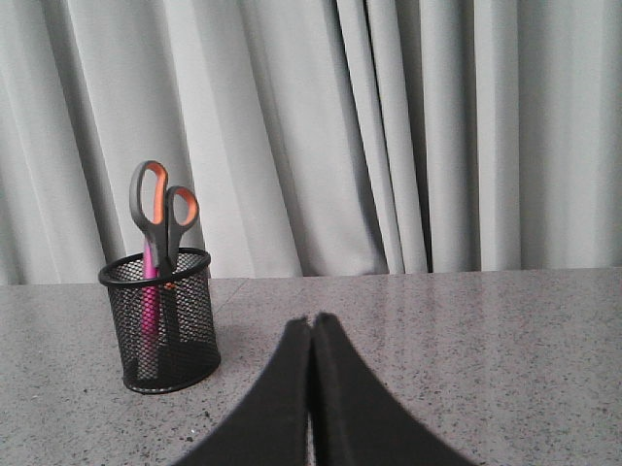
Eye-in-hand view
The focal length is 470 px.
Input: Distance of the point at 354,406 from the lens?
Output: ~2.9 in.
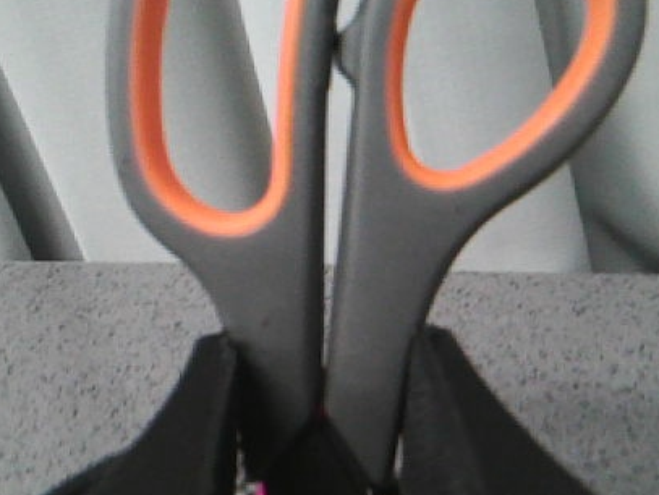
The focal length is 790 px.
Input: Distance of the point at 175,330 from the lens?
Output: ~13.9 in.
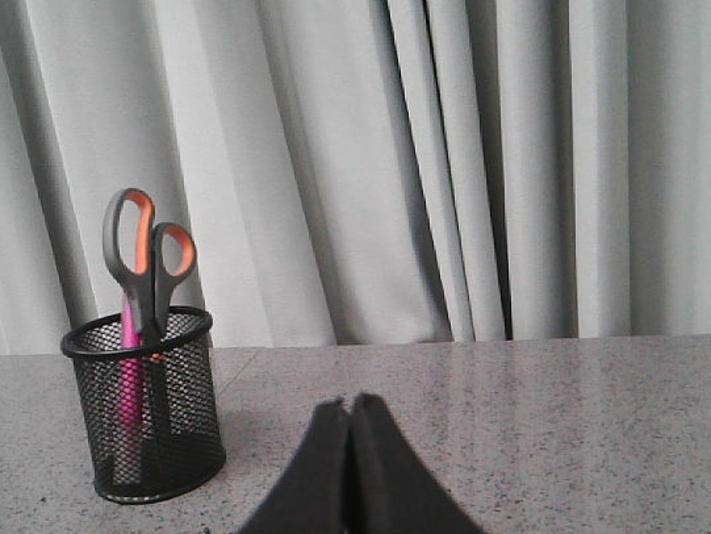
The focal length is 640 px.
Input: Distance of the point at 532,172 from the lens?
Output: ~22.6 in.
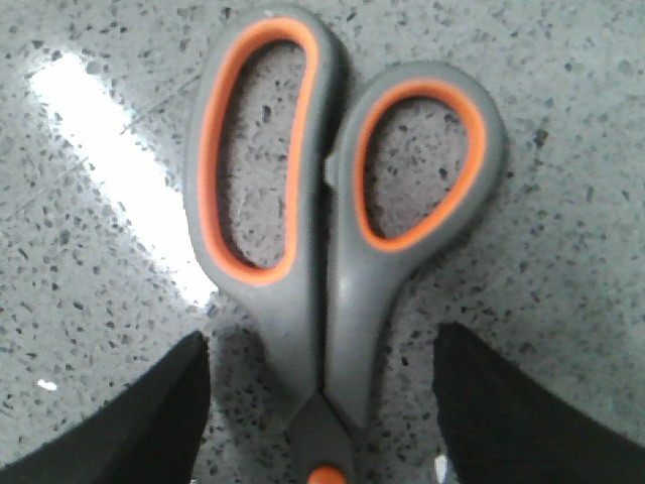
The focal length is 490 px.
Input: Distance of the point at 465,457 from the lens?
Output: ~3.9 in.
